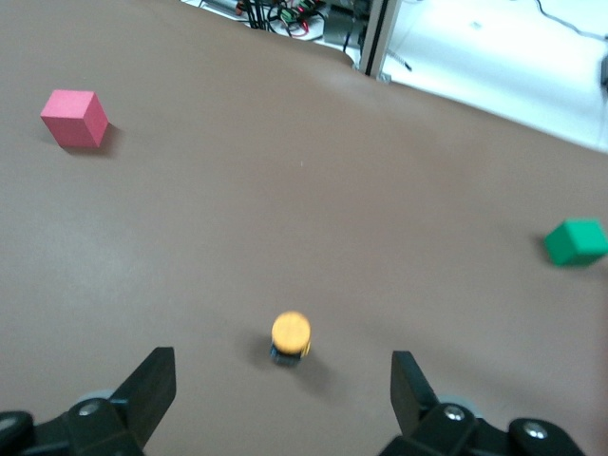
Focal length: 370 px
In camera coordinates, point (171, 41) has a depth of 732 mm.
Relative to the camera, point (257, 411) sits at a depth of 395 mm.
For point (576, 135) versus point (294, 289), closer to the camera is point (294, 289).
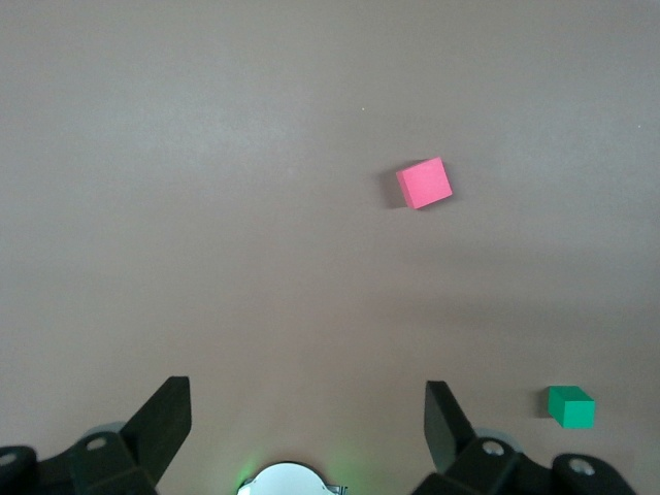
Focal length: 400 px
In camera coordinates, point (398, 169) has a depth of 640 mm.
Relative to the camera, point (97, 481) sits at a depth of 88 mm.
